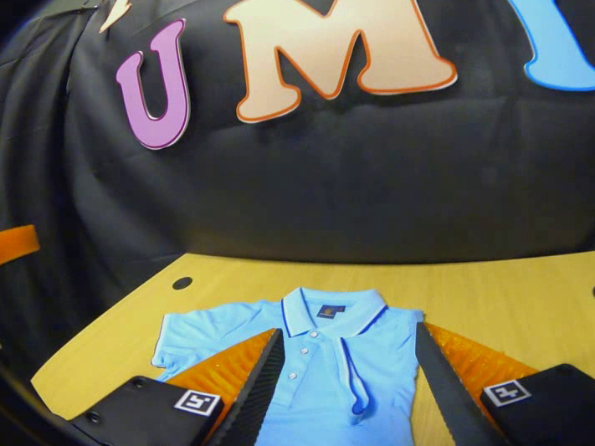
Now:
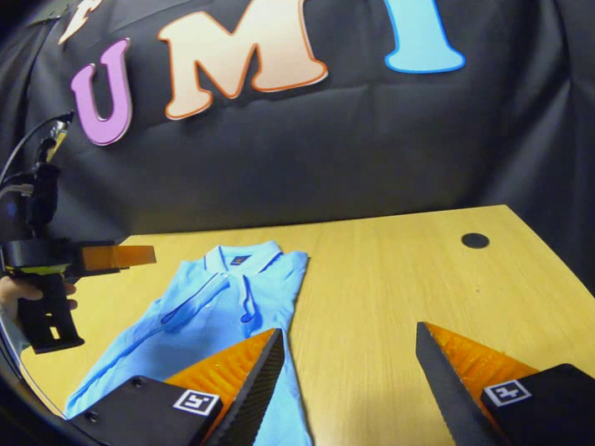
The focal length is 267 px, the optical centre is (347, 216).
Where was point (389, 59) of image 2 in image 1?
[528, 69]
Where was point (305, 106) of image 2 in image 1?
[430, 117]
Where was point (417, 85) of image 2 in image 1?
[557, 104]
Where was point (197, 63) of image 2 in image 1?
[278, 50]
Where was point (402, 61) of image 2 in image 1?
[542, 72]
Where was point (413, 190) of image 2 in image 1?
[542, 231]
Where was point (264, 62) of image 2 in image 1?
[373, 54]
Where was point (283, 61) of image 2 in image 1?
[398, 55]
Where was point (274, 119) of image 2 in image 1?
[384, 131]
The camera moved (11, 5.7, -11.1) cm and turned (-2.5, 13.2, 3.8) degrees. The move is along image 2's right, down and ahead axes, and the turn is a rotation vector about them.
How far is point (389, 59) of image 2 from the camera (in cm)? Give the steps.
Same point in image 1: (528, 69)
Lens distortion: too large to triangulate
Estimated depth ≈ 43.6 cm
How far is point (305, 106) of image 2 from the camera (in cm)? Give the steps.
Same point in image 1: (430, 117)
Lens distortion: too large to triangulate
Estimated depth ≈ 48.2 cm
